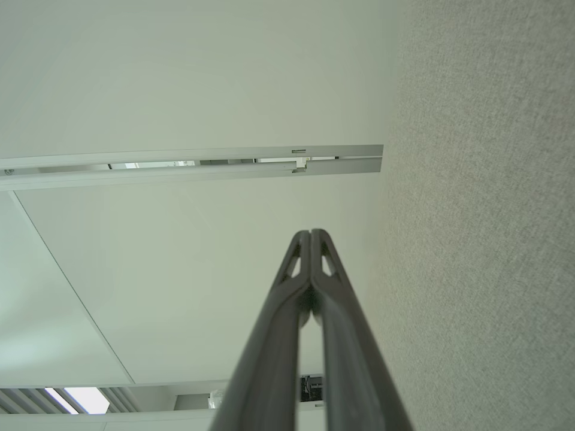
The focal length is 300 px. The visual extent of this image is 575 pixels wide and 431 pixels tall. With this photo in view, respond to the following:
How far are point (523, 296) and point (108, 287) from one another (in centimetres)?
114.2

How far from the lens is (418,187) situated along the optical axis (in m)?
0.286

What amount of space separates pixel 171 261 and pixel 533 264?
0.950 meters

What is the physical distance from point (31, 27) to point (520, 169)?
34.82 inches

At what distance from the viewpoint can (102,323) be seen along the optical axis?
3.649 feet

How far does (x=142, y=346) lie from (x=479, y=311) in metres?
1.295

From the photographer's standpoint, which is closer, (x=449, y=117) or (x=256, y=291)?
(x=449, y=117)

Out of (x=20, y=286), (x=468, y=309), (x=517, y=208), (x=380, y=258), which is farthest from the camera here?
(x=20, y=286)

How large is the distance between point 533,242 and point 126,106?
0.792 metres

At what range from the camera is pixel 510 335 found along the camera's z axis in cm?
17.3

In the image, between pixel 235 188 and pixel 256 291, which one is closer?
pixel 235 188

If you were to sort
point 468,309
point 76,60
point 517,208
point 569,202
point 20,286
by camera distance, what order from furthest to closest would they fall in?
point 20,286 → point 76,60 → point 468,309 → point 517,208 → point 569,202

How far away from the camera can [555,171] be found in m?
0.137

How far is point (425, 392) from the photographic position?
29.0 cm

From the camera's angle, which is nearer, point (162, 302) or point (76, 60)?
point (76, 60)

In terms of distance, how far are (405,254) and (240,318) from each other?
0.893 m

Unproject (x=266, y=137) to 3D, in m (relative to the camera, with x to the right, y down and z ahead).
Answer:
(-0.049, -0.193, 0.732)

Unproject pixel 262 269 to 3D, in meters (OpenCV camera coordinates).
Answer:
(-0.080, 0.177, 0.966)

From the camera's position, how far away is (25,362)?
122.7cm

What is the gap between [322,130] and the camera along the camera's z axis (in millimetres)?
719

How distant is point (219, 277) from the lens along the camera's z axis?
98.8 cm

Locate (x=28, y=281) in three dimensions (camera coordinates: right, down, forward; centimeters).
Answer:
(-85.3, 21.8, 98.5)

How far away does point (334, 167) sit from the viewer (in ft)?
2.533
